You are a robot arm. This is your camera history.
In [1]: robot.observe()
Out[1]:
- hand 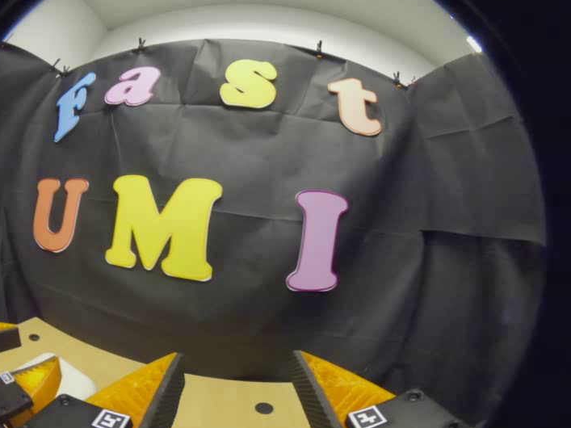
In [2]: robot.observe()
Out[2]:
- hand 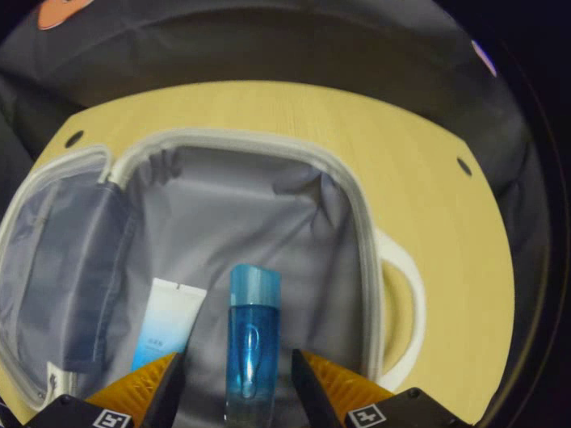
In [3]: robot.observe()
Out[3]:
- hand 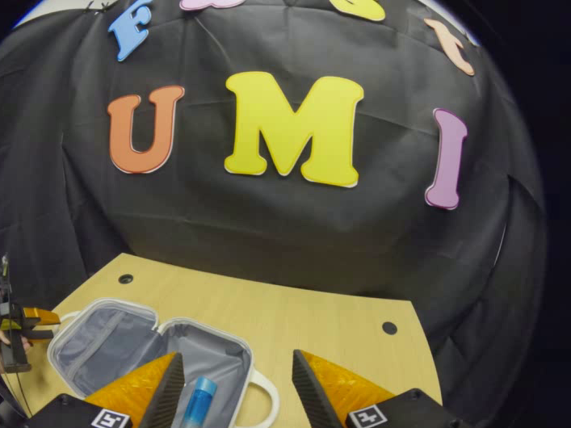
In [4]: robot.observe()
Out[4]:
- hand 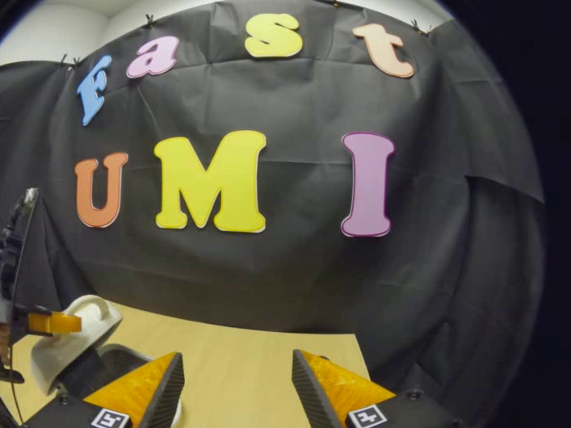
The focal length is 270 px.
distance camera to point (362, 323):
77 cm
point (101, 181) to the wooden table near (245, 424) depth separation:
41 cm
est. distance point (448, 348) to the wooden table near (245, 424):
82 cm
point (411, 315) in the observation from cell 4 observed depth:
77 cm
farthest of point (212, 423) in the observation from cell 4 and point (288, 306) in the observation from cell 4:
Point (288, 306) in the observation from cell 4
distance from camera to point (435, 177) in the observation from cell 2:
40 cm
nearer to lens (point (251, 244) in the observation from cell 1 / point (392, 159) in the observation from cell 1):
Point (251, 244) in the observation from cell 1
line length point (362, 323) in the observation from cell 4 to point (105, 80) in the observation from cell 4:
140 cm
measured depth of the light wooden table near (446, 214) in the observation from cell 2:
35 cm
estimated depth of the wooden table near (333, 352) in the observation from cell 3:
54 cm
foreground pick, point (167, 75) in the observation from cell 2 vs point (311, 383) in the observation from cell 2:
Point (311, 383) in the observation from cell 2
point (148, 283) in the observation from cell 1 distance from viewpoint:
65 cm
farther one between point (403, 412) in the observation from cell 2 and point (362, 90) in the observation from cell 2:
Point (362, 90) in the observation from cell 2
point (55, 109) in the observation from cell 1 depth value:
76 cm
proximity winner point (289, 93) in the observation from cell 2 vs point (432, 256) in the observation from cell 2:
Point (432, 256) in the observation from cell 2
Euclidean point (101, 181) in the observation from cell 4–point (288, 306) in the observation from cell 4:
82 cm
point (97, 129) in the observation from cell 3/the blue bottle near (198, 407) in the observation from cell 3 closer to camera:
The blue bottle near (198, 407) in the observation from cell 3
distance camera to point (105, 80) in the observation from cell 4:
77 cm
